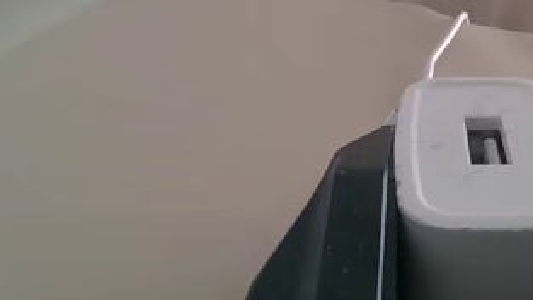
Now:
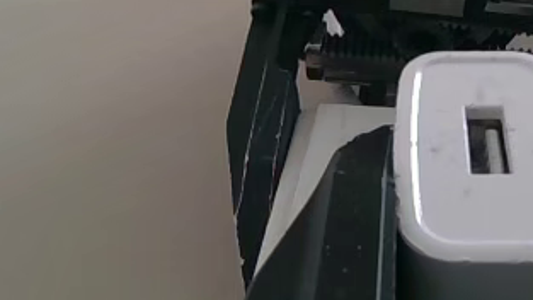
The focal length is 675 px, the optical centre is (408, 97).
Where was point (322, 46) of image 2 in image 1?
out of view
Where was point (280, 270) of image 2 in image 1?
on the gripper
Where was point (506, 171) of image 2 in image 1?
on the gripper
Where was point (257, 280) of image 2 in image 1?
on the gripper
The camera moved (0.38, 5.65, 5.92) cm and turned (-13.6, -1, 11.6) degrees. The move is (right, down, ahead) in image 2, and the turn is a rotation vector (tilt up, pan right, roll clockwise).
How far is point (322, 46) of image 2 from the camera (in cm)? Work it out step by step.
In image 1: out of view, so can't triangulate
Depth by eye ≈ 19.2 cm
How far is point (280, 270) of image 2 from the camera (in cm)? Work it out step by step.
In image 1: it moves with the camera, so can't triangulate
Depth by eye ≈ 6.6 cm
